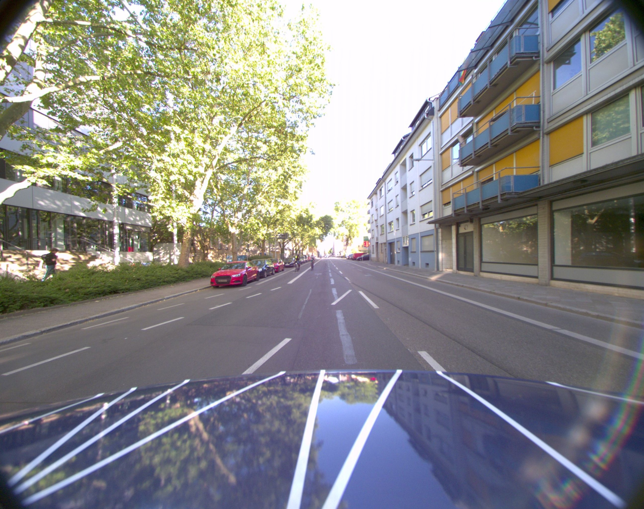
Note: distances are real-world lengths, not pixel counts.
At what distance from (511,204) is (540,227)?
54.9 inches

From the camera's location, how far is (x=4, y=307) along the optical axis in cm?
612

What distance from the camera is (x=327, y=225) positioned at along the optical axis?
49.7m

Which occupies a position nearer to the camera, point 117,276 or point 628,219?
point 117,276

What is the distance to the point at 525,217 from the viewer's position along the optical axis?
994 centimetres

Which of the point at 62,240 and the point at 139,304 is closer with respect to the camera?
the point at 139,304

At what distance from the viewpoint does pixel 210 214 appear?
37873mm

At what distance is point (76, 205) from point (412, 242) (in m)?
30.8

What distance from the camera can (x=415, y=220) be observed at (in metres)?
23.5

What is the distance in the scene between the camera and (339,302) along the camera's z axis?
26.0 feet

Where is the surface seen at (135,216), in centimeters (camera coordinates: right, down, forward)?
(-2121, -455, 2551)

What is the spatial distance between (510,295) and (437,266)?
9.18 meters

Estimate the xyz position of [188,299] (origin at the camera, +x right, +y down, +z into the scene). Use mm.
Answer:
(-5904, 1849, 9888)

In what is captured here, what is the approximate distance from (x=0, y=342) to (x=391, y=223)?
32126mm

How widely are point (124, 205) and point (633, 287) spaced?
3586cm

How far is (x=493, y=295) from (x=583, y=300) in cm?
229

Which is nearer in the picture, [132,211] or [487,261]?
[487,261]

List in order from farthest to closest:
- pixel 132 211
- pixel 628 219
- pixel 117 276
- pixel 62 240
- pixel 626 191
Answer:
1. pixel 132 211
2. pixel 62 240
3. pixel 628 219
4. pixel 117 276
5. pixel 626 191

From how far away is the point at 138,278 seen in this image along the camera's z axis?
11.0m

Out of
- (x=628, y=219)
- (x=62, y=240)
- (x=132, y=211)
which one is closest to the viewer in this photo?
(x=628, y=219)

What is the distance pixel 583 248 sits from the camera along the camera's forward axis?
500 inches

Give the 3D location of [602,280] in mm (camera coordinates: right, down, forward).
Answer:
(8874, 748, 7197)

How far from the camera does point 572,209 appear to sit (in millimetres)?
8064
